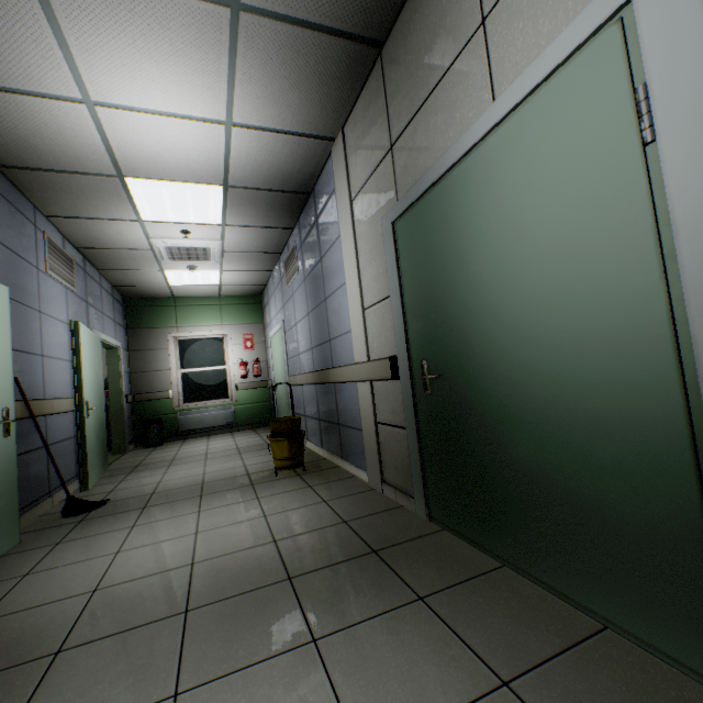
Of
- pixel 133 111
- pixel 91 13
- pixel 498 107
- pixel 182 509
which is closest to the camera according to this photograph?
pixel 498 107

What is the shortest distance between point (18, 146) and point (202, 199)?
159cm

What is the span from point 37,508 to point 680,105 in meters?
5.18

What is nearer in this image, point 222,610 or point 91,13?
point 222,610

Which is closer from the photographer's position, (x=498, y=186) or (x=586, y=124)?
(x=586, y=124)

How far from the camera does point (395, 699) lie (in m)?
1.12

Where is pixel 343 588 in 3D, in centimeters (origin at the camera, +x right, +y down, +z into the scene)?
(-4, 117, 174)

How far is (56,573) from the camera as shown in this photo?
221 cm

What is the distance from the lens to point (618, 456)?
4.00 ft

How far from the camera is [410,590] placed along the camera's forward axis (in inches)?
65.4

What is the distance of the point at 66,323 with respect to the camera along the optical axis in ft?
14.9

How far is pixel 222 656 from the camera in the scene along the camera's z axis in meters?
1.38

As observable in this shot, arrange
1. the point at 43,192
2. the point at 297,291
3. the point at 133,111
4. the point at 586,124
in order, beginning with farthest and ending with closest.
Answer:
the point at 297,291 > the point at 43,192 > the point at 133,111 > the point at 586,124

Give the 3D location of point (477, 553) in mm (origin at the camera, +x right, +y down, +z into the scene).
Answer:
(687, 1101, 1920)

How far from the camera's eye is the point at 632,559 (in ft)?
3.96

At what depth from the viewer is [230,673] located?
1.29 metres

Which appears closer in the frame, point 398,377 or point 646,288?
point 646,288

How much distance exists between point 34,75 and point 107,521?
3.44 meters

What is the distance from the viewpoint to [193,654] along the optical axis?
1408 millimetres

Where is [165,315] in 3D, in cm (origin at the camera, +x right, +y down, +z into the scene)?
(-429, -82, 810)

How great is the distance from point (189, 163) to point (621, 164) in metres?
3.62

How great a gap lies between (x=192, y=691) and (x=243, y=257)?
5.85 meters

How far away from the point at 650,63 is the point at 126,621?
2.95 meters
